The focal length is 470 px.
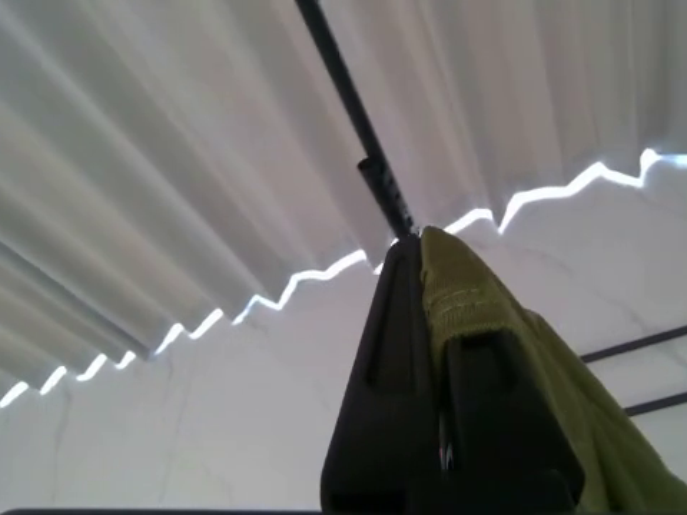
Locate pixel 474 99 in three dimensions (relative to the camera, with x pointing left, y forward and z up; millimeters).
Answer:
(-357, 1205, 425)

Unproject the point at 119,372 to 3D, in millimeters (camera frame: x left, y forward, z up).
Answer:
(823, 1782, -429)

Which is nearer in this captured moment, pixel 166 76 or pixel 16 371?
pixel 166 76

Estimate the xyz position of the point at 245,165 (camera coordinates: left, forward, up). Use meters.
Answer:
(0.269, 1.338, 0.263)

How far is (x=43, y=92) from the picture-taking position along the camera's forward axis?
3.852 feet

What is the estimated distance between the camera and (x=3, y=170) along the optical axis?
51.01 inches

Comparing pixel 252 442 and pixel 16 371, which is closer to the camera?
pixel 252 442

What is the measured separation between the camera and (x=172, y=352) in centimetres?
173.2

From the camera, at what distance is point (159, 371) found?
1.686m

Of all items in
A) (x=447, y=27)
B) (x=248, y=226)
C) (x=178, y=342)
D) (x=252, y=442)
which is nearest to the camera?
(x=447, y=27)

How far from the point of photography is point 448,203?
143.6cm

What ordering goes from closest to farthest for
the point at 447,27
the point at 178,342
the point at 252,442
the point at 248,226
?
the point at 447,27, the point at 252,442, the point at 248,226, the point at 178,342

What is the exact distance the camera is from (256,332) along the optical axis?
5.248 feet

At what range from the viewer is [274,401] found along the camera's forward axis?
53.73 inches

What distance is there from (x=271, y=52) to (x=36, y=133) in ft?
2.093

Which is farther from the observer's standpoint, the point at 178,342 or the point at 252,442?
the point at 178,342

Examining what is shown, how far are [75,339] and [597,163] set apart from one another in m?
1.876

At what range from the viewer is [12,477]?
164.6 centimetres

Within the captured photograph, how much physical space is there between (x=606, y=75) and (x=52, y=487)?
80.67 inches

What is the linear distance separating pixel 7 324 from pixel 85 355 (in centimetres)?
26.5

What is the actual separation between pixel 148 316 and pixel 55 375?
1.739 ft

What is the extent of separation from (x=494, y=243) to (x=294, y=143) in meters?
0.670

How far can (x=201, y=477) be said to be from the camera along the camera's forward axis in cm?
129.8
